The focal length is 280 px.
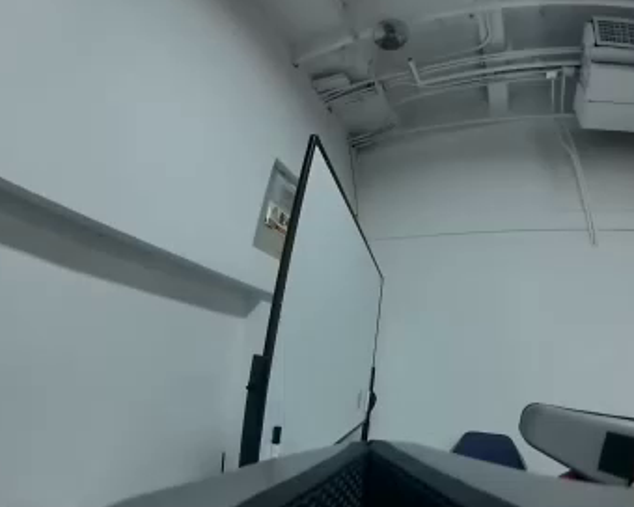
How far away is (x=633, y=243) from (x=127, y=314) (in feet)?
9.064

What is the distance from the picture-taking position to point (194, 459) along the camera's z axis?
1.098 meters

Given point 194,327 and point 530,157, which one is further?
point 530,157

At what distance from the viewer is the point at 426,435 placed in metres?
1.410

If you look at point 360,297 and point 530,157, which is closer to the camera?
point 360,297

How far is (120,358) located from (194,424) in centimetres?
47.8

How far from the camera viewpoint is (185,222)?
3.773ft

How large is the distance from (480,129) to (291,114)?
4.947 ft

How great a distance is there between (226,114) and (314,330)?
1163mm

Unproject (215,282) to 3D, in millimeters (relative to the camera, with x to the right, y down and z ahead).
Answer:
(-508, 133, 1404)

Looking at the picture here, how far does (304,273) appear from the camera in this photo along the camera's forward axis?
691 mm

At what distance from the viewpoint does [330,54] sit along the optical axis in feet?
5.938

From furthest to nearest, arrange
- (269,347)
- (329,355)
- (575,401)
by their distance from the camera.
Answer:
(575,401) → (329,355) → (269,347)

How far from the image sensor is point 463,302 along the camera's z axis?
162.9cm

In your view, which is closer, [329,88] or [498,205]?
[498,205]

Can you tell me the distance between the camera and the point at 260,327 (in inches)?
62.03

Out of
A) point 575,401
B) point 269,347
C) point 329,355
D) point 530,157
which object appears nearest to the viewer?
point 269,347

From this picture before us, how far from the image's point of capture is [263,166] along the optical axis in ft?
5.175

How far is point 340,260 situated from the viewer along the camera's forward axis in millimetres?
949

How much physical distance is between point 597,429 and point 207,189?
4.536 ft

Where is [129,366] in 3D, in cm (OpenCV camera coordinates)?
(-74.9, 40.3, 97.7)

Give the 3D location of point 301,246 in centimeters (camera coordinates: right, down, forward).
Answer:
(-3.7, -1.6, 66.9)

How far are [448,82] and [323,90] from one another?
913 mm
